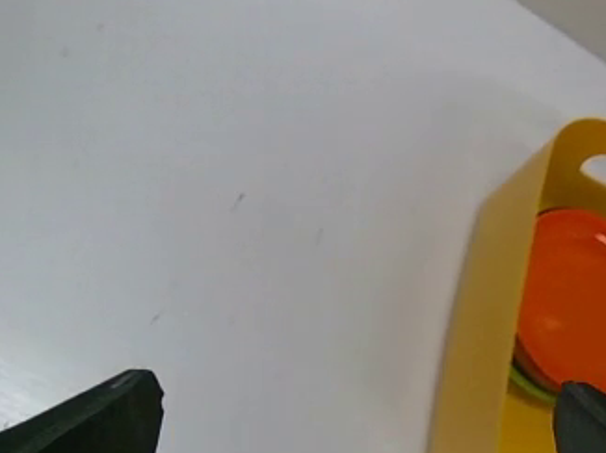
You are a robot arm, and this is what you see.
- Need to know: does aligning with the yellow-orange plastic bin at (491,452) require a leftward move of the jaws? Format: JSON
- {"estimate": false}
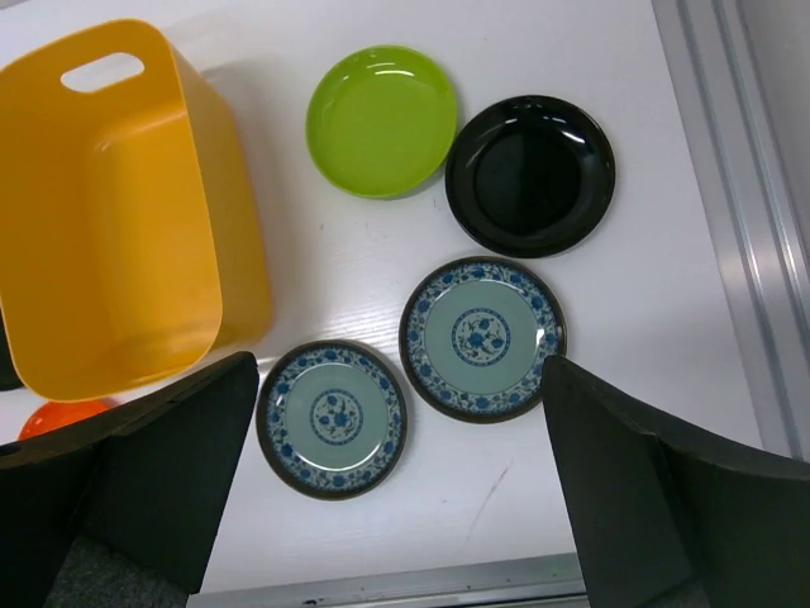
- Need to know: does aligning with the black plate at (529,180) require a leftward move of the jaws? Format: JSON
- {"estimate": false}
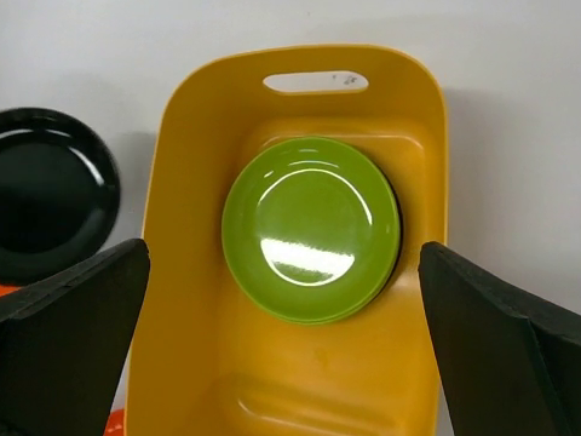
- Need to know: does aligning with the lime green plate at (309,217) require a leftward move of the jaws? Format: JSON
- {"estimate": false}
